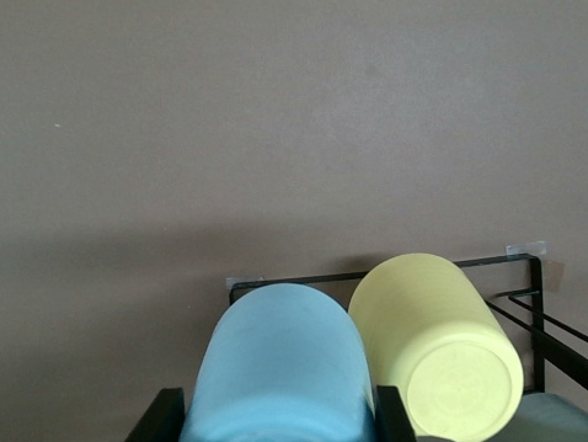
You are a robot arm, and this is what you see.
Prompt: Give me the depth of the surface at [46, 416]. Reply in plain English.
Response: Somewhere near 14.0in.

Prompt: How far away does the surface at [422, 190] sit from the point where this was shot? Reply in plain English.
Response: The depth is 13.7in.

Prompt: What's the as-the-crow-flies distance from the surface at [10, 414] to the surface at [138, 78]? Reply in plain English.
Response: That's roughly 10.4in.

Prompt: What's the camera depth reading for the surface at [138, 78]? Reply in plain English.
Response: Roughly 13.0in from the viewpoint.

